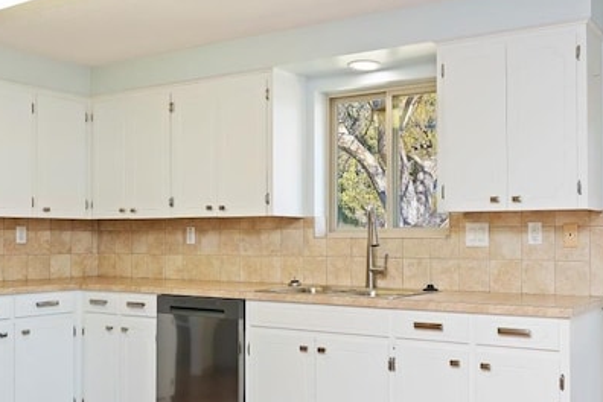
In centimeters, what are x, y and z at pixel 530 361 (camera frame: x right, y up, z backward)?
(95, -66, -278)

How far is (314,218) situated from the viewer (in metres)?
4.26

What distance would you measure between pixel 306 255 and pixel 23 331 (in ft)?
5.56

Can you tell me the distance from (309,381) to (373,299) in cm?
56

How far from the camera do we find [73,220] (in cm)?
521

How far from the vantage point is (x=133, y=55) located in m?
4.68

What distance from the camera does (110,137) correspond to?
4.85 m

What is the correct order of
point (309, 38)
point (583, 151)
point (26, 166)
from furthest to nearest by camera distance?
1. point (26, 166)
2. point (309, 38)
3. point (583, 151)

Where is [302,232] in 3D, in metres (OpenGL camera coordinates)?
(0.01, -0.19, -4.29)

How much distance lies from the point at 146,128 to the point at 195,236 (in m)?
0.77

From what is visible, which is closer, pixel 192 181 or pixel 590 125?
pixel 590 125

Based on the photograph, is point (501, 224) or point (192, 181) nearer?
point (501, 224)

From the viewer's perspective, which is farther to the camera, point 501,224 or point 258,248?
point 258,248

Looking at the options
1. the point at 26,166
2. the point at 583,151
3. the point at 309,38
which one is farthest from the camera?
the point at 26,166

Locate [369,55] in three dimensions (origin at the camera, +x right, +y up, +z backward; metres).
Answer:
(0.36, 0.77, -3.73)

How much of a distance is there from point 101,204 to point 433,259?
2369mm

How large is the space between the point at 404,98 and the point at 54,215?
242 cm

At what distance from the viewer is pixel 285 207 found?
4122 mm

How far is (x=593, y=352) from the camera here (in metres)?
3.03

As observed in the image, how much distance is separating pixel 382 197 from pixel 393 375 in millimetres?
1250

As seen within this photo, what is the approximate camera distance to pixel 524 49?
3.17m

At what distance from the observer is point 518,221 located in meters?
3.47

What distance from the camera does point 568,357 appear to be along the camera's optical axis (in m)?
2.70
